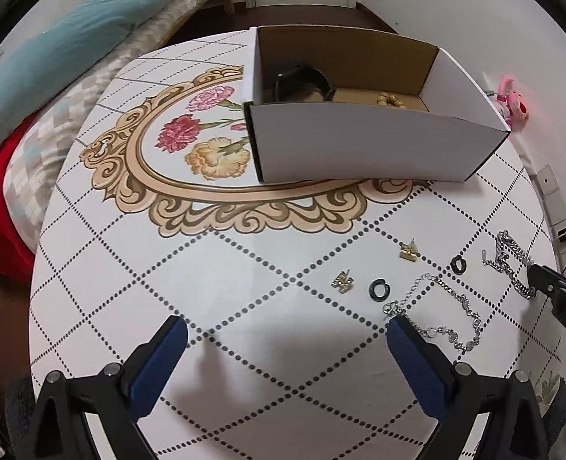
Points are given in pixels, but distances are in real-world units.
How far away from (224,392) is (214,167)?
15.4 centimetres

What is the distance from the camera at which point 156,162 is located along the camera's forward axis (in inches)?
7.13

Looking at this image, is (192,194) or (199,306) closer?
(199,306)

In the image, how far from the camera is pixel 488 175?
0.561 ft

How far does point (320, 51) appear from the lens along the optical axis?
0.17 meters

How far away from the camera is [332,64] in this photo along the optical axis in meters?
0.18

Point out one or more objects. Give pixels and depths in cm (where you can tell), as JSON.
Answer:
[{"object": "open white box", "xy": [363, 143], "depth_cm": 13.1}, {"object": "thin bracelet", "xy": [443, 314]}]

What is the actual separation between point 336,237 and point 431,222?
7.5 cm

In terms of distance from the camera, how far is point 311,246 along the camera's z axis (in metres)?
0.15

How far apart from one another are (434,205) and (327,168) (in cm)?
8.8

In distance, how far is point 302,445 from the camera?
0.10 meters

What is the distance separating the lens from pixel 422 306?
0.432ft

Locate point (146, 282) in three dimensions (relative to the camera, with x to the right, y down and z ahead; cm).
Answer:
(-9.2, 3.4, 14.3)

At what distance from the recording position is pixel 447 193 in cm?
16.3

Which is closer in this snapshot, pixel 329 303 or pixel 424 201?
pixel 329 303

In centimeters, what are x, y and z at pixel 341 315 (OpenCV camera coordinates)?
(3.4, 4.9, 13.3)

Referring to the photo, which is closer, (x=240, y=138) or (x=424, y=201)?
(x=424, y=201)

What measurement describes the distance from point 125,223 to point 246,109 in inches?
5.04
